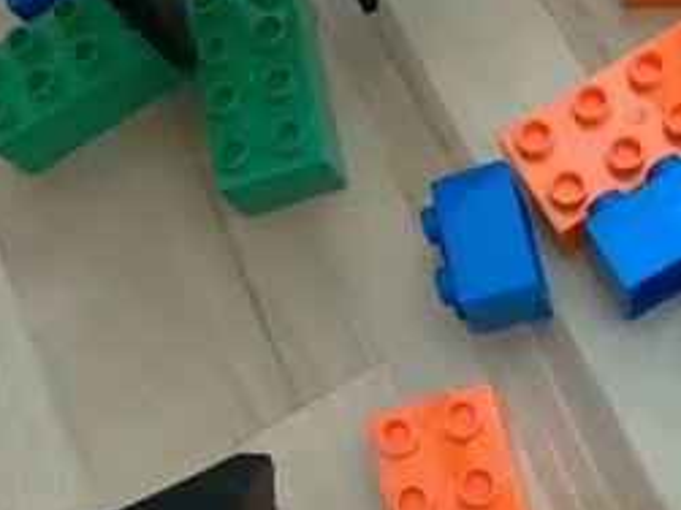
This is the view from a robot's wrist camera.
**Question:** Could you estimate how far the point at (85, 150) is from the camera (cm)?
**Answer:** It's roughly 28.6 cm from the lens.

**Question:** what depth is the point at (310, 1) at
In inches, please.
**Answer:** That's 10.7 in.

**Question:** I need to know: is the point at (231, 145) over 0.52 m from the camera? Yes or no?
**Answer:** No

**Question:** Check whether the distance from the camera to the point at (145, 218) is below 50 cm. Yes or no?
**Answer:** Yes

